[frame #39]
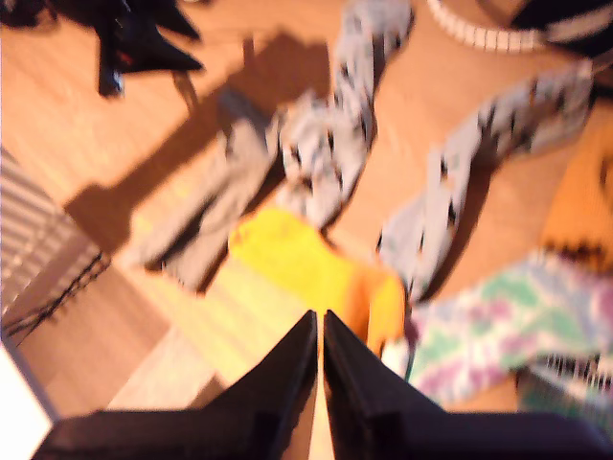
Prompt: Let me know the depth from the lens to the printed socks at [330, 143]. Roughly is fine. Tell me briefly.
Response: Estimated at 0.43 metres.

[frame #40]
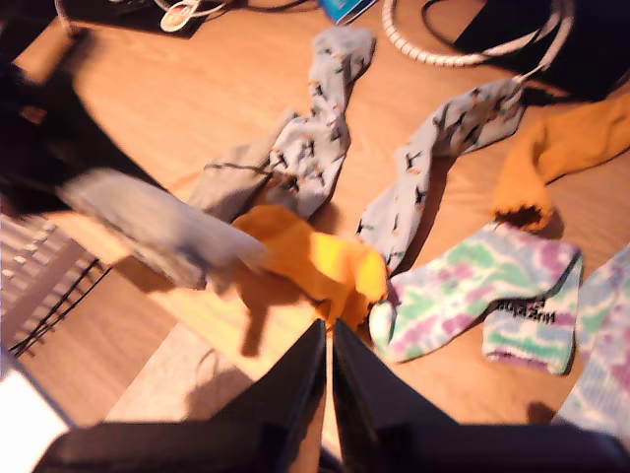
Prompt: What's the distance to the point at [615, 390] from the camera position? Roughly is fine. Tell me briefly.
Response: The depth is 0.34 metres.

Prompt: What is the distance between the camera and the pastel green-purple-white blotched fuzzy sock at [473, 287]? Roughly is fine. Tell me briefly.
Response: It's 0.41 metres away.

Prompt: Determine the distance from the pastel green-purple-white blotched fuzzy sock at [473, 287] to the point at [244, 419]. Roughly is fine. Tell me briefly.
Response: About 0.37 metres.

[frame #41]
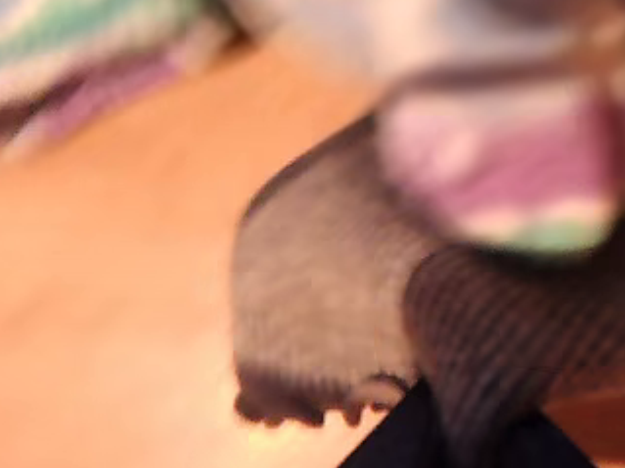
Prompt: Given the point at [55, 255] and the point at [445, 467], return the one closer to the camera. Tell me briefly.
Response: The point at [445, 467] is nearer.

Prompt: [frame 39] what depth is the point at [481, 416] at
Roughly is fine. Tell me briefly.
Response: It's about 0.06 metres away.

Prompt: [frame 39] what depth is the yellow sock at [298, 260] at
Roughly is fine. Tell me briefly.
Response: Looks like 0.39 metres.

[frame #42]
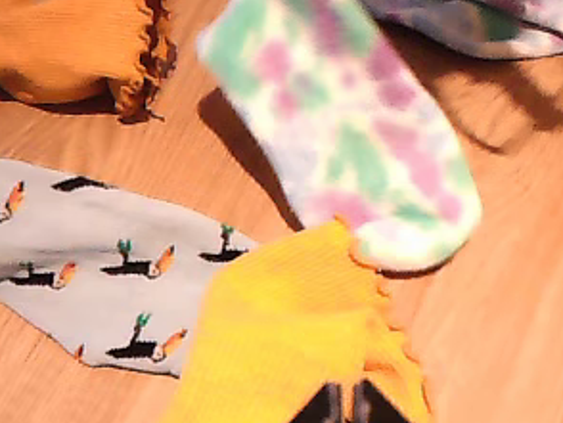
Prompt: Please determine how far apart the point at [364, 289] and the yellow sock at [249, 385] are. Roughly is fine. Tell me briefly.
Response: roughly 0.06 metres

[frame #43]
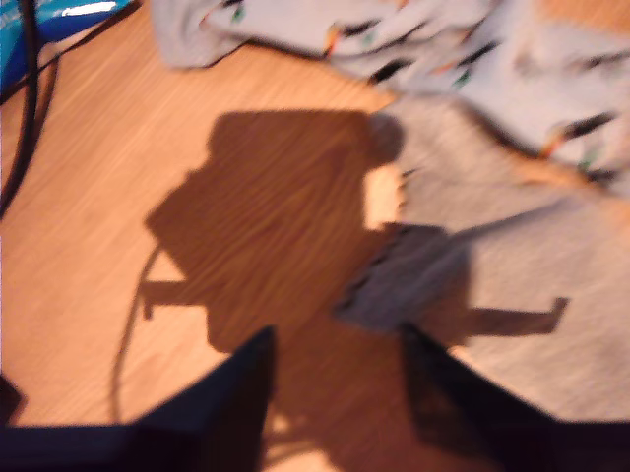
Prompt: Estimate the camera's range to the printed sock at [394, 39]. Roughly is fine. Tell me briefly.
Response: 0.20 metres or so.

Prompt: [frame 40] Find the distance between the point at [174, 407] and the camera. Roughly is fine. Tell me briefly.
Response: The camera is 1.20 metres from the point at [174, 407].

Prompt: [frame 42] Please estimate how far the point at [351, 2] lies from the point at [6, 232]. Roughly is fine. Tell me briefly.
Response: 0.16 metres or so.

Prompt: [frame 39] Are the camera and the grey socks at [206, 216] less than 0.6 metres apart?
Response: Yes

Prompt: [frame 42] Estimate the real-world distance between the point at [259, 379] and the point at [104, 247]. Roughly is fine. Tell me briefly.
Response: 0.10 metres or so.

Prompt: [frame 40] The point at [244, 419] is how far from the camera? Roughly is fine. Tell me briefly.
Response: It's 0.08 metres away.

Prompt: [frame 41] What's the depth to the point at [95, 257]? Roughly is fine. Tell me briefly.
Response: 0.21 metres, roughly.

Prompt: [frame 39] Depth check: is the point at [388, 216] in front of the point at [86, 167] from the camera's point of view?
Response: Yes

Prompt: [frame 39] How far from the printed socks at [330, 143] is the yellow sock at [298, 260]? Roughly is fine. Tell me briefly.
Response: Straight line: 0.13 metres.

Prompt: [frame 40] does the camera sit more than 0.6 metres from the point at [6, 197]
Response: No

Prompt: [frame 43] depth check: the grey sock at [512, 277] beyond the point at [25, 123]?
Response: No

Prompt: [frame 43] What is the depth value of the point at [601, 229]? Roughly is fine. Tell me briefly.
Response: Approximately 0.18 metres.

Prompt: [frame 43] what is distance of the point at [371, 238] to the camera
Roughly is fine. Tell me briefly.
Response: The point at [371, 238] sits about 0.22 metres away.

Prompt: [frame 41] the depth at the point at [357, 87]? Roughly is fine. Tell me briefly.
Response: Maybe 0.19 metres.

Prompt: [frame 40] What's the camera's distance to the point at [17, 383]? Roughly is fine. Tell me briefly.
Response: Close to 0.48 metres.

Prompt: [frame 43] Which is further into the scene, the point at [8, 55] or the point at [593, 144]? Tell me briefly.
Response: It's the point at [8, 55].

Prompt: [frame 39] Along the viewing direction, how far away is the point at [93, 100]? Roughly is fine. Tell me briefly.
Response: 0.58 metres.

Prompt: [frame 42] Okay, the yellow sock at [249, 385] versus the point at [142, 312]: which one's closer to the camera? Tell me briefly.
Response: The yellow sock at [249, 385].

